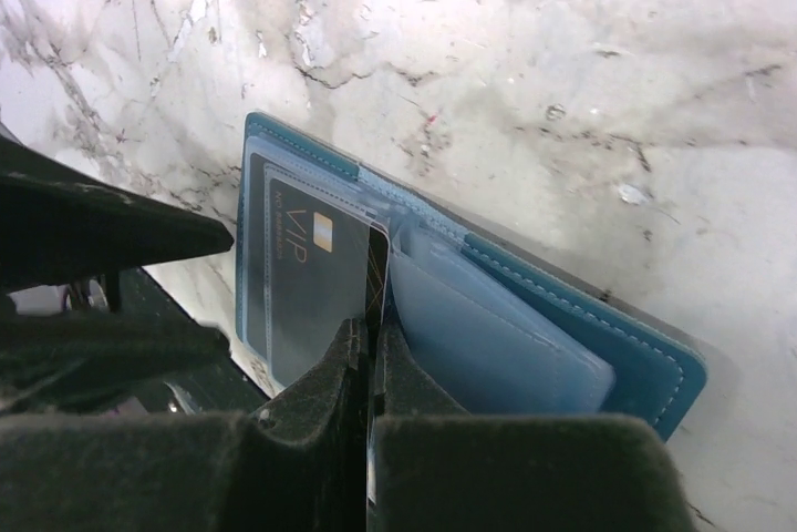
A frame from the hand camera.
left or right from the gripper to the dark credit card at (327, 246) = Left
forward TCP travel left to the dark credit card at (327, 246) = 21 mm
